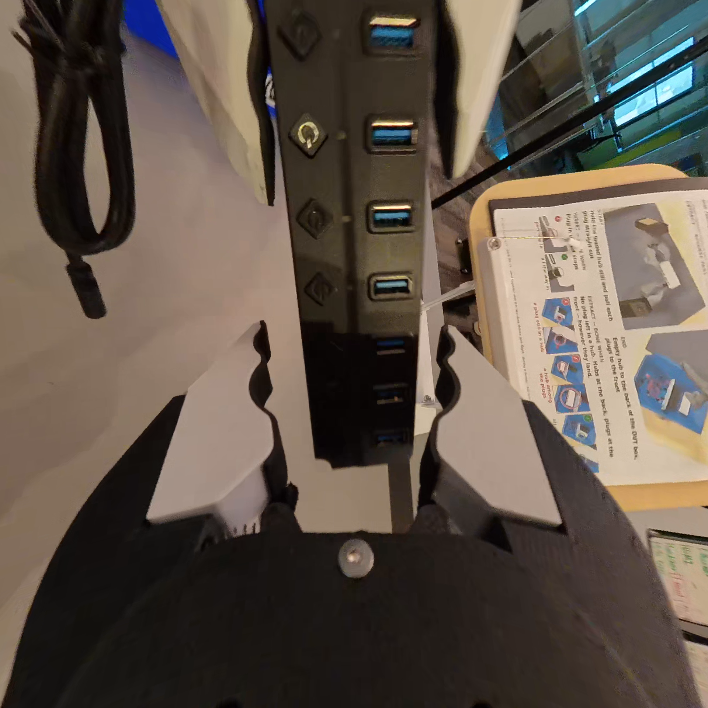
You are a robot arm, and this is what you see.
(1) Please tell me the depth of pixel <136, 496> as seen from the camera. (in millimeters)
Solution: Around 62 millimeters
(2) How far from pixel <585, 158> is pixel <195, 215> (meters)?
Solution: Around 6.313 meters
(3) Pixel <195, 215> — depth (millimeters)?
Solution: Around 277 millimeters
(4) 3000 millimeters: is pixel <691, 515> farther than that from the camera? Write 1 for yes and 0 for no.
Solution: 0
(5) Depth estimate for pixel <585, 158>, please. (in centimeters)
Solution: Around 453.7 centimeters
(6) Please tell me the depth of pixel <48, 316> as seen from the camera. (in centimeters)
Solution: Around 20.2 centimeters
